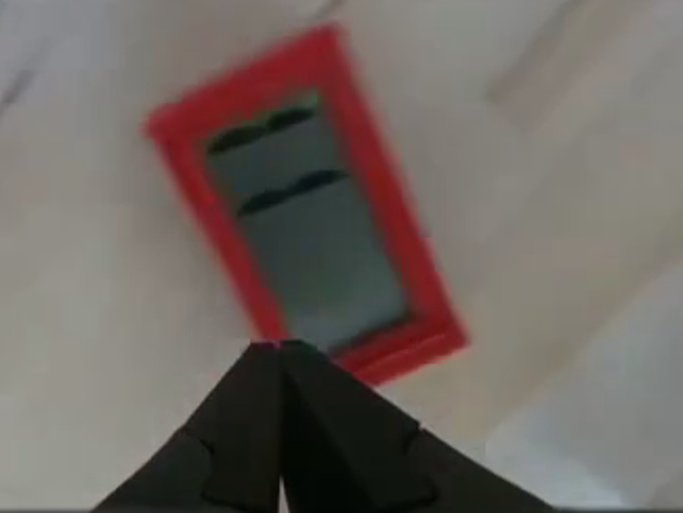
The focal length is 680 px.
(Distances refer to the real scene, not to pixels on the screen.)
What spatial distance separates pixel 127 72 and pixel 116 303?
0.142 feet

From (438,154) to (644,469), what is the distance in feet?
0.296

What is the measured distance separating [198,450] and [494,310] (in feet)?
0.295

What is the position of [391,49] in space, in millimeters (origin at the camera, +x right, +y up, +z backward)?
(8, 37, -123)

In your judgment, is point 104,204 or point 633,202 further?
point 633,202

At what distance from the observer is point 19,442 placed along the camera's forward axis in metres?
0.130

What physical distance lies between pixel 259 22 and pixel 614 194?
0.076 meters

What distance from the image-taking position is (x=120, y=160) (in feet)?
0.386

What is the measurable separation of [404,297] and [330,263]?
17 mm

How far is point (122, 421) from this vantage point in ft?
0.439

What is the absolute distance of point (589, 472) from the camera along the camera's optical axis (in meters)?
0.163

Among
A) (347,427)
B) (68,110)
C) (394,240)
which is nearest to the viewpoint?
(347,427)

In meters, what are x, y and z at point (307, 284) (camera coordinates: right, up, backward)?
(-0.007, -0.005, -0.133)

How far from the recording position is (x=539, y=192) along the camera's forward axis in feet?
0.454

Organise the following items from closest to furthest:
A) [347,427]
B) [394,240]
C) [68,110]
[347,427], [68,110], [394,240]

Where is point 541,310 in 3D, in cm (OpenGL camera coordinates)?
(3.9, -1.1, -14.7)

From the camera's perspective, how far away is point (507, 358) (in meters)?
0.149

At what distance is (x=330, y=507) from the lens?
75 millimetres

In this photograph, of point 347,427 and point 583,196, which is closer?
point 347,427

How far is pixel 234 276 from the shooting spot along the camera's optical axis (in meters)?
0.129

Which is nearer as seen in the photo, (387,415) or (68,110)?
(387,415)

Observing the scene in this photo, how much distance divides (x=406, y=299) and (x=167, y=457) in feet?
0.262

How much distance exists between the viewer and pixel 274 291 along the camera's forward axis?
13.2 centimetres
